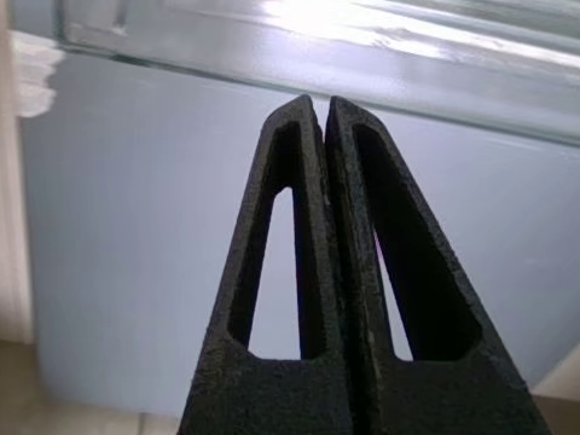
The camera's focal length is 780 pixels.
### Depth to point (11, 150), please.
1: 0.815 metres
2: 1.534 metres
1

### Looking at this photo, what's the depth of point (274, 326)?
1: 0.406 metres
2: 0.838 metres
2

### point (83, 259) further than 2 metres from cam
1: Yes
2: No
2

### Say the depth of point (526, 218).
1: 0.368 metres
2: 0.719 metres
2

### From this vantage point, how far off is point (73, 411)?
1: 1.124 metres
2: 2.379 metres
1

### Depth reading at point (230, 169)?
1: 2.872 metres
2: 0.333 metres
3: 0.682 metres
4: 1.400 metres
3

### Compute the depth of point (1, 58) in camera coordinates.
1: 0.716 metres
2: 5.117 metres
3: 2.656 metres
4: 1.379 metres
1

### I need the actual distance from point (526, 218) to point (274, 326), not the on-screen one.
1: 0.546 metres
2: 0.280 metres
2

